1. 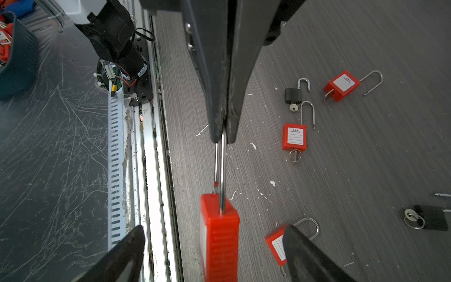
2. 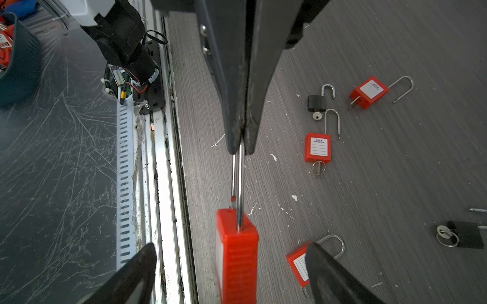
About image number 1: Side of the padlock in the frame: right.
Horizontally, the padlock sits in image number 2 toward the right.
